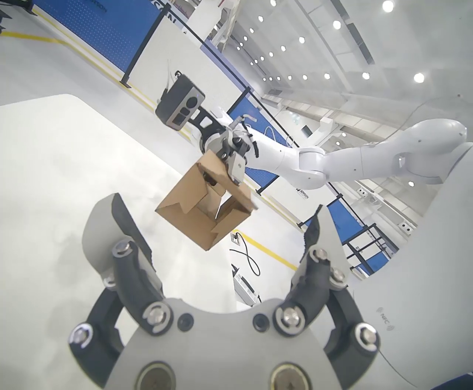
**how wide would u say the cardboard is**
79 millimetres

